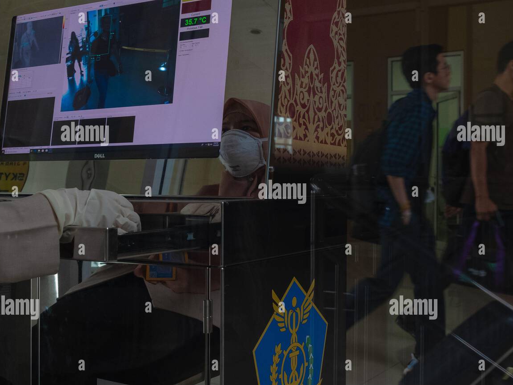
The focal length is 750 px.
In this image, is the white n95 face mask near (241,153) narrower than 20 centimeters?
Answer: Yes.
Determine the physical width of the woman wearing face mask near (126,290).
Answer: 35 centimeters.
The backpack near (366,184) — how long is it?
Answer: 47 centimeters.
